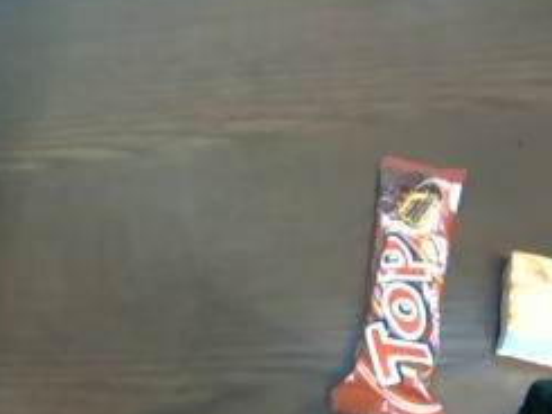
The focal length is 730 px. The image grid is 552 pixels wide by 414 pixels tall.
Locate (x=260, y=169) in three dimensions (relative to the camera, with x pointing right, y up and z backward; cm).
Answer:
(-1.3, 2.6, -49.9)

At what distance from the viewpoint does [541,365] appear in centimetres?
40.8

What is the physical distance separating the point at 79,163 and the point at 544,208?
0.994 ft

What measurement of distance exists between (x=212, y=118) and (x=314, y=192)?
10.1 cm

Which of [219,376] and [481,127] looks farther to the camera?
[481,127]

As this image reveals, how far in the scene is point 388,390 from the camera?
38.3cm

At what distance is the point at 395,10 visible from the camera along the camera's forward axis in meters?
0.60

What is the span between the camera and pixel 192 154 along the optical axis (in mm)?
511

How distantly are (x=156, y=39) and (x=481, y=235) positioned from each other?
29.9 centimetres

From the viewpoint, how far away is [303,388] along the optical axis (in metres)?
0.40

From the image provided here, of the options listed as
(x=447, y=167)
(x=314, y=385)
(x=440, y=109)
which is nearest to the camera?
(x=314, y=385)

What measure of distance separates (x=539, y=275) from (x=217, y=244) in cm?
18.1

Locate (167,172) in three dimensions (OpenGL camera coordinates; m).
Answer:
(-0.076, 0.024, -0.501)

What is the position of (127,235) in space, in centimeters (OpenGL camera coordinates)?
(-9.7, -1.8, -46.8)

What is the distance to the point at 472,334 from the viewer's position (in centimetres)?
42.0

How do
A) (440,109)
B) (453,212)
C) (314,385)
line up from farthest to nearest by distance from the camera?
(440,109)
(453,212)
(314,385)

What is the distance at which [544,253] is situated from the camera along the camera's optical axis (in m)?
0.45

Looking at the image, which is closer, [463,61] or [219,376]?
[219,376]

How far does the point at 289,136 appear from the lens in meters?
0.52

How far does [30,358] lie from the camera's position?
1.357 feet

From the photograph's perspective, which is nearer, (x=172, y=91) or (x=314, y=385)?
(x=314, y=385)

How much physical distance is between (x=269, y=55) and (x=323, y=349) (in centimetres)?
25.5

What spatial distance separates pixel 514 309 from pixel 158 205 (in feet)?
0.72
